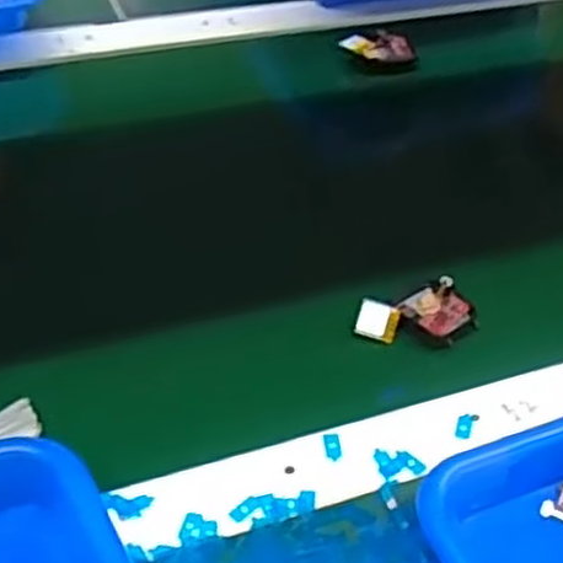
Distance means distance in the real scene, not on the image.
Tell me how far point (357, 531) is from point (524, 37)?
1.941 ft

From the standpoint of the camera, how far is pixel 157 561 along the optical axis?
1.250 feet

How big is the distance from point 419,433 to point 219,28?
42.7 cm

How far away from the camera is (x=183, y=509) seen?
0.400 metres

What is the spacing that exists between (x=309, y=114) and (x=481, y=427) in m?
0.483

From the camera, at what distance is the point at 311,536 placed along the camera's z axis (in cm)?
39.0

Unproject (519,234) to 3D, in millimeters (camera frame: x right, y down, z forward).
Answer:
(318, -63, 1188)

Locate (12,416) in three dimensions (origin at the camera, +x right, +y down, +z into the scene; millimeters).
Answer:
(-124, 63, 431)

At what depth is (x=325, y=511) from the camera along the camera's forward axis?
400mm

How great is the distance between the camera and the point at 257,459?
1.380 feet

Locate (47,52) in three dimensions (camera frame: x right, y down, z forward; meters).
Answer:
(-0.168, -0.165, 0.705)

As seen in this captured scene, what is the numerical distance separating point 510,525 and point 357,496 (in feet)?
0.234

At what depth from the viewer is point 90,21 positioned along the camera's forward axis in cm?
72.5

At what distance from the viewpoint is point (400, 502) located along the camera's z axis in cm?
40.3

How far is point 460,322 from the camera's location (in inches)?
19.02

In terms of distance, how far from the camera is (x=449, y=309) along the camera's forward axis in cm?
48.9
